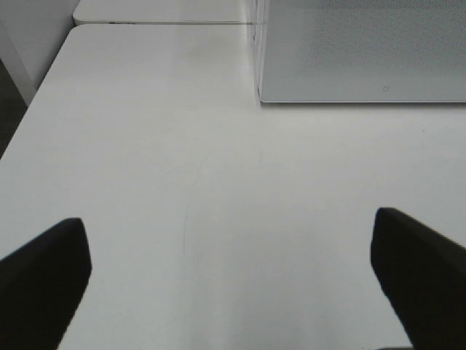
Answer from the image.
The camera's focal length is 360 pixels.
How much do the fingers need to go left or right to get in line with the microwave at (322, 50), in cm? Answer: 13.0cm to the right.
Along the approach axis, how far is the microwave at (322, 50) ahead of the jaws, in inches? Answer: 16.1in.
